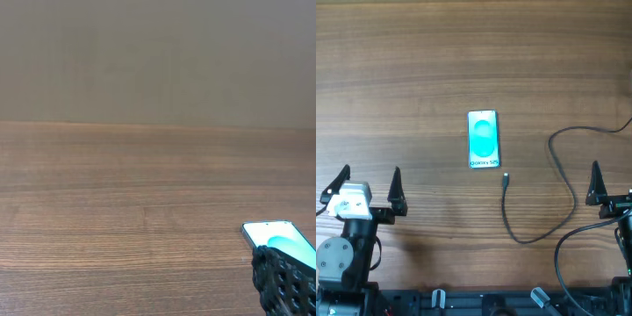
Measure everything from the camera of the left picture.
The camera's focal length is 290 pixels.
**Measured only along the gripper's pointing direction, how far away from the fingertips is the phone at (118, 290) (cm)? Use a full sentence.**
For the fingertips to be even with the phone at (118, 290), the arm must advance 12.3 centimetres.

